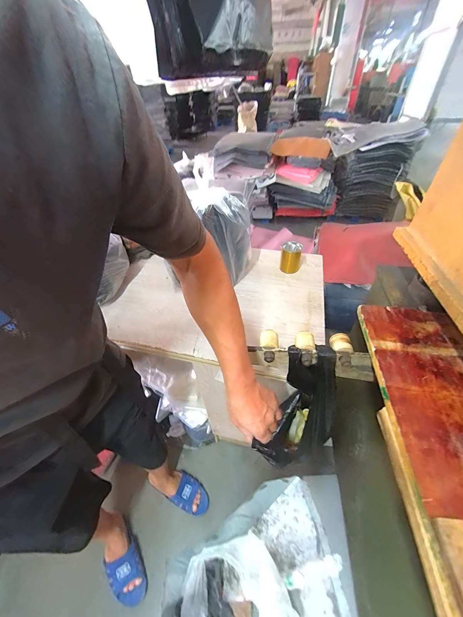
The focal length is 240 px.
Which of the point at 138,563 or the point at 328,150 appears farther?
the point at 328,150

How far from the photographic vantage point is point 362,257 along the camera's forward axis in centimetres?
157.3

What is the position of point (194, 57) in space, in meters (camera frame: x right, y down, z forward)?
(-0.069, -0.470, 0.452)

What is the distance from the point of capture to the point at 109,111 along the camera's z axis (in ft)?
0.544

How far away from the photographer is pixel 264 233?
2143 mm

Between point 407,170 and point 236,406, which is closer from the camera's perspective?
point 236,406

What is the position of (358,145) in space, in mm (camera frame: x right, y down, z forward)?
(1095, -1403, 2088)

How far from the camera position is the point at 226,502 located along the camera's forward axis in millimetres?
1002

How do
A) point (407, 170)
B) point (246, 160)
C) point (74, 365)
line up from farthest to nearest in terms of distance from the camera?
point (246, 160) → point (407, 170) → point (74, 365)

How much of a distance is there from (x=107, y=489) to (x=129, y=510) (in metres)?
0.394

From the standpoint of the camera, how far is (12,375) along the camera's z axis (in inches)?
9.51

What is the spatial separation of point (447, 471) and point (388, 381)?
129 millimetres

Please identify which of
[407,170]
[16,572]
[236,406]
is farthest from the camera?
[407,170]

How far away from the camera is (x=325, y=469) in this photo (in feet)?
3.420

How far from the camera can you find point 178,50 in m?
0.458

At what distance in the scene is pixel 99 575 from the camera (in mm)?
834

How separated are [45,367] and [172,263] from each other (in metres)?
0.201

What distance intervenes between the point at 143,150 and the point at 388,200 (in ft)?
8.901

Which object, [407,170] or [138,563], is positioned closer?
[138,563]

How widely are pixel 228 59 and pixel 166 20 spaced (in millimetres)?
123

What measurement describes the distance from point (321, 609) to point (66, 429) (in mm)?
425

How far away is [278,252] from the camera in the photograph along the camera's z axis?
3.197 feet

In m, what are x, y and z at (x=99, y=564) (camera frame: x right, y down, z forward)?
(-0.468, 0.912, 0.861)
